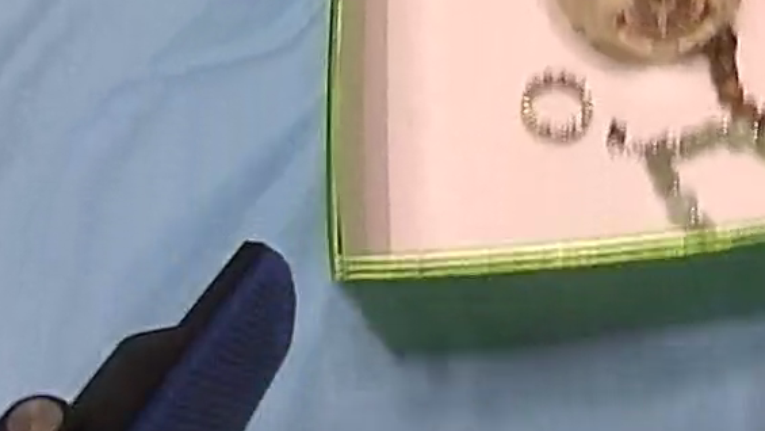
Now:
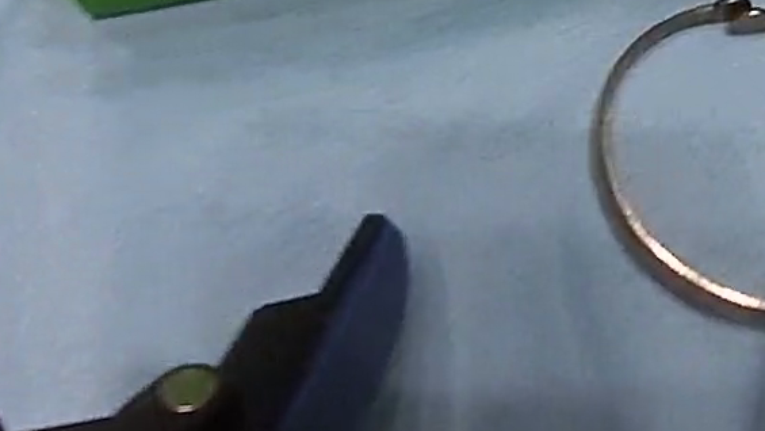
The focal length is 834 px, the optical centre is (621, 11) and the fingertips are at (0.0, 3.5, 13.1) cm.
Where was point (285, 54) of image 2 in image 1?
[543, 399]
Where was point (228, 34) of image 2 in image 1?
[499, 382]
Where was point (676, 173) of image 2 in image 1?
out of view
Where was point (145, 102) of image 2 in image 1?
[444, 430]
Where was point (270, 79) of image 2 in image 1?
[533, 417]
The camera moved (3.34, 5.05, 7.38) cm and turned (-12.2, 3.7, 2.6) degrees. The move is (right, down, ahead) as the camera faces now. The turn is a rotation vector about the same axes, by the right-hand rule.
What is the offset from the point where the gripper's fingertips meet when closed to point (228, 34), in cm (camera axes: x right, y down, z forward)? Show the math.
Match in image 1: (499, 382)
Lens distortion: too large to triangulate
Depth ≈ 14.4 cm
Right of the camera ≈ -7.4 cm
Down from the camera ≈ 0.4 cm
From the fingertips = (right, down, depth) - fingertips = (-7.4, 0.4, 14.4) - (0.0, 3.5, 13.1) = (-7.4, -3.1, 1.3) cm
Would closing now pinch that exact spot? no
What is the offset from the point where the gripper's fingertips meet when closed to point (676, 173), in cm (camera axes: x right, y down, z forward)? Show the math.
Match in image 1: out of view, so can't triangulate
Depth ≈ 14.3 cm
Right of the camera = (x - centre x) * depth / focal length = (676 - 621) * 14.3 / 834 = 0.9 cm
Down from the camera = (y - centre y) * depth / focal length = (173 - 11) * 14.3 / 834 = 2.8 cm
From the fingertips = (right, down, depth) - fingertips = (0.9, 2.8, 14.3) - (0.0, 3.5, 13.1) = (0.9, -0.7, 1.2) cm
Would closing now pinch that exact spot? maybe
